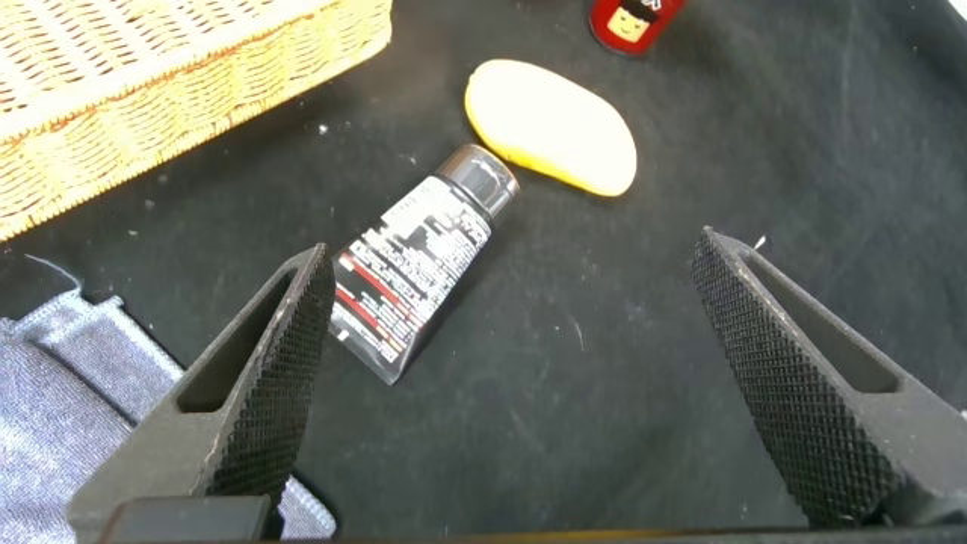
- the tube size along longest axis: 13.0 cm.
